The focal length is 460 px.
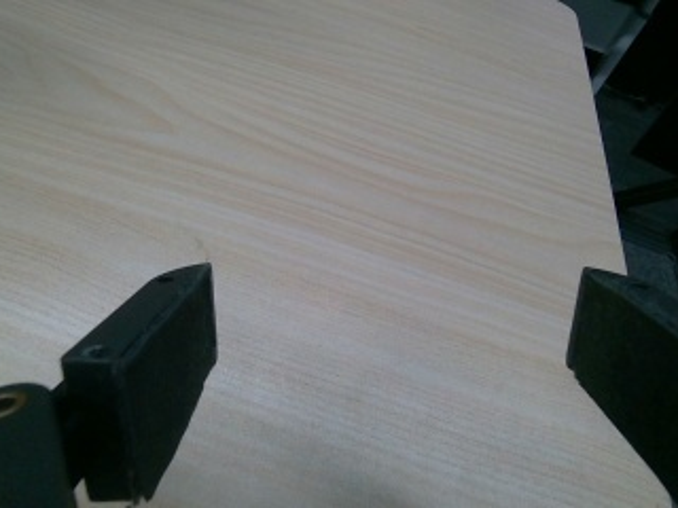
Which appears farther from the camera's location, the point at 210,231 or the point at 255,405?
the point at 210,231

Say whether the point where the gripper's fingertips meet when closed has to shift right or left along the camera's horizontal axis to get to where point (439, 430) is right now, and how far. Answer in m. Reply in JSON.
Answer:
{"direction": "right", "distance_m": 0.021}

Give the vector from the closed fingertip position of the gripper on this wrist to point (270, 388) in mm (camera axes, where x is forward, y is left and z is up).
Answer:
(29, 32, -35)

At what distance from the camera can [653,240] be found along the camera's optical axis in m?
1.55

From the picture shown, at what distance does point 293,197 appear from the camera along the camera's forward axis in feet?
0.64

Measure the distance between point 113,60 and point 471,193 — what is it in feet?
0.61

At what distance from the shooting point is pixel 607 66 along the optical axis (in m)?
1.57

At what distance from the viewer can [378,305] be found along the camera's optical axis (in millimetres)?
170

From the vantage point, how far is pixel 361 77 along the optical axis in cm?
26.7

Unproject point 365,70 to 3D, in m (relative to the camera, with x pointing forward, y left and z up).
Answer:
(0.272, -0.016, 0.109)

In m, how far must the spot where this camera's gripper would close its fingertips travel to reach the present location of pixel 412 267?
0.07

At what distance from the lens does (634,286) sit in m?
0.08

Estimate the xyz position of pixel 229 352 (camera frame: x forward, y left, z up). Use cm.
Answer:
(14.6, 3.4, -3.1)

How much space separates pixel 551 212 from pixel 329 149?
0.12m

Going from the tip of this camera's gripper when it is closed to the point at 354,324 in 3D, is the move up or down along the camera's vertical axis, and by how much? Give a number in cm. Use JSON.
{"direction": "down", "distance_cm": 1.9}

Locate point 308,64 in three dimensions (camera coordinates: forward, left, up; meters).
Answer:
(0.263, 0.017, 0.108)

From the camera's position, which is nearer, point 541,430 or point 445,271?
point 541,430

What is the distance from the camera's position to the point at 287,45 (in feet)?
0.89

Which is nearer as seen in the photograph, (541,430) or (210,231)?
(541,430)

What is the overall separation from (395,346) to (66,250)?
116 millimetres

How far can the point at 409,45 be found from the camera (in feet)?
1.00

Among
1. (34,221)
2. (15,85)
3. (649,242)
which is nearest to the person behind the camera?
(34,221)

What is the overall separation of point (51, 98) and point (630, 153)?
1.92 metres

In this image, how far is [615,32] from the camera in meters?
1.59

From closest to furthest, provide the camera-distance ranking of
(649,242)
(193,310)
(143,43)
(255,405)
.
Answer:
(193,310), (255,405), (143,43), (649,242)

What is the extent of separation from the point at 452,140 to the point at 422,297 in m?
0.11

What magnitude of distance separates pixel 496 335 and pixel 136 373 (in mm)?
140
